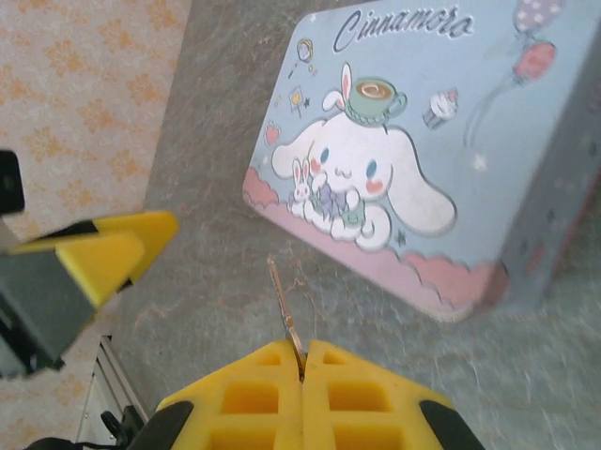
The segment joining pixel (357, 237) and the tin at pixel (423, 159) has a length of 1.8in.
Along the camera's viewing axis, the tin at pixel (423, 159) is 5.9in out.
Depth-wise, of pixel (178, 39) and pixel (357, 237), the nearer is pixel (357, 237).
